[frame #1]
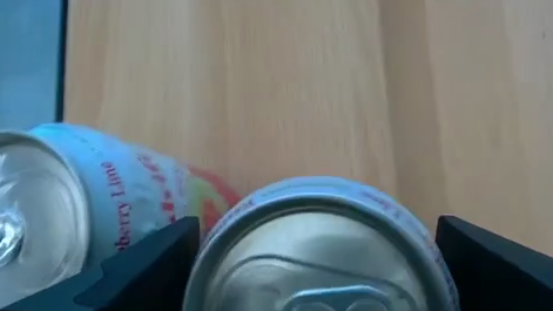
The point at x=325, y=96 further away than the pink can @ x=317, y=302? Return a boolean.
True

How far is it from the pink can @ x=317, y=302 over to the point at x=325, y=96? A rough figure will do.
149 millimeters.

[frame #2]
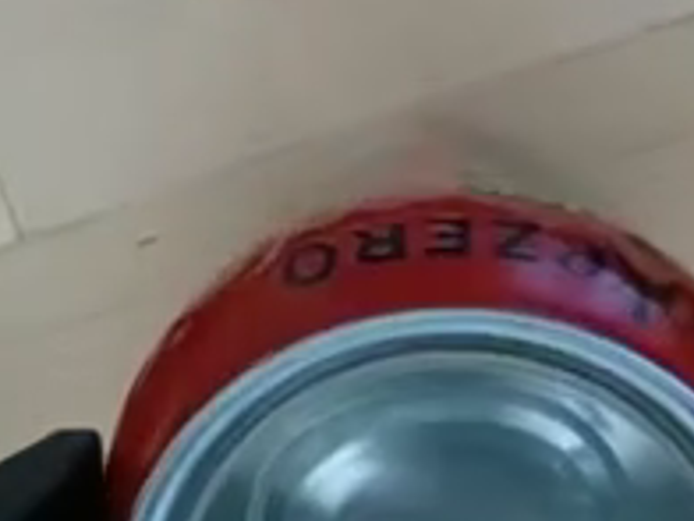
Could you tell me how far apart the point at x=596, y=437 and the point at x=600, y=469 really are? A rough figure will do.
3 millimeters.

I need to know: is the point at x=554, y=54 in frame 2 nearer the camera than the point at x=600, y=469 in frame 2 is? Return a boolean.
False

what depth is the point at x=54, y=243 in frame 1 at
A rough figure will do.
94 millimeters.

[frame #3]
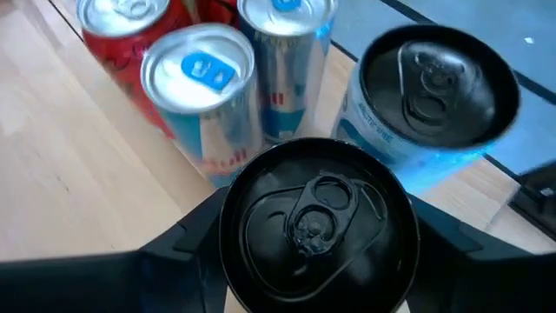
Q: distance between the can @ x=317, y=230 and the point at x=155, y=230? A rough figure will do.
238 millimeters.

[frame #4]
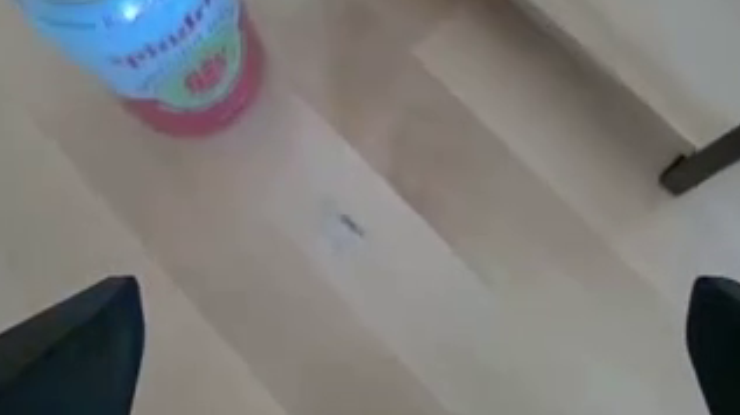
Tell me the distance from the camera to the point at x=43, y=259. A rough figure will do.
324 millimeters.

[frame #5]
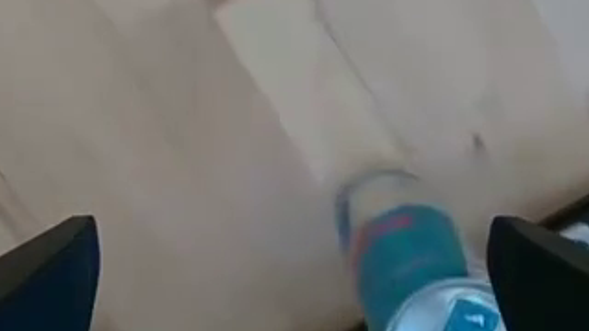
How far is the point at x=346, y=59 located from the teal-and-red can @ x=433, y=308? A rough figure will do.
151 millimeters.

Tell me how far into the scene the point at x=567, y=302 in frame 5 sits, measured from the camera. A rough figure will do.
94 millimeters.

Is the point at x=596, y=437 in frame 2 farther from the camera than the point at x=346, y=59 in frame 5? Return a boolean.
False

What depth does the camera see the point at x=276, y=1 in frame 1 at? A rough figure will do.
227 millimeters.

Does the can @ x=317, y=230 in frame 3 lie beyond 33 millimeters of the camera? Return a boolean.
True

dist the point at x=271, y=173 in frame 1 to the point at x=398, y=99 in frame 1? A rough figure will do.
100 millimeters.

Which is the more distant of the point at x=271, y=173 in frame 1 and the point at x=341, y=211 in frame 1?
The point at x=271, y=173 in frame 1.

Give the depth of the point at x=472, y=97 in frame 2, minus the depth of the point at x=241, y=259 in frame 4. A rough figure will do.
-120 millimeters.

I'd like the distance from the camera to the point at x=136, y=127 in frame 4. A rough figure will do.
335 millimeters.

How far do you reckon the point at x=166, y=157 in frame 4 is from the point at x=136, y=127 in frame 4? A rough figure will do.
20 millimeters.

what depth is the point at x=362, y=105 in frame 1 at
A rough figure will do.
206 millimeters.

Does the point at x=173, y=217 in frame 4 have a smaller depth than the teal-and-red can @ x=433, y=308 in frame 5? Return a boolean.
False

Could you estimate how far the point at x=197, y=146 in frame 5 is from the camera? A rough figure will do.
316 millimeters.

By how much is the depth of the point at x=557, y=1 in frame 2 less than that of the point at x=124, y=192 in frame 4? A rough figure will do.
133 millimeters.

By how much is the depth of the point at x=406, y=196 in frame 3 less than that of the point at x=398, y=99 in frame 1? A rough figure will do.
160 millimeters.

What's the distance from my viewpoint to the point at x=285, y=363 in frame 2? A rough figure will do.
93 millimeters.

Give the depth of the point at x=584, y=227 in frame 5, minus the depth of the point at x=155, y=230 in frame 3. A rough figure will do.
44 millimeters.

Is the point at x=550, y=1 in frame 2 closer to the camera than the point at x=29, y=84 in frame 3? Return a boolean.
True

